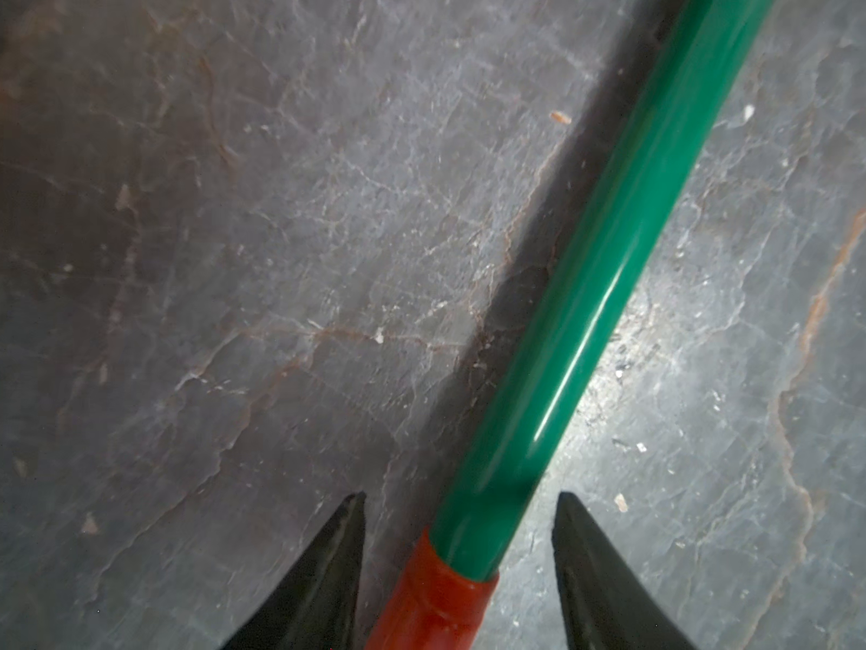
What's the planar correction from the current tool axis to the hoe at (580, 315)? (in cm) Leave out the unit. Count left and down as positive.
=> (-3.3, -4.4)
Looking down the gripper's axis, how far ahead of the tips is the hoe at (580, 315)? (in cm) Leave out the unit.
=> 2.5
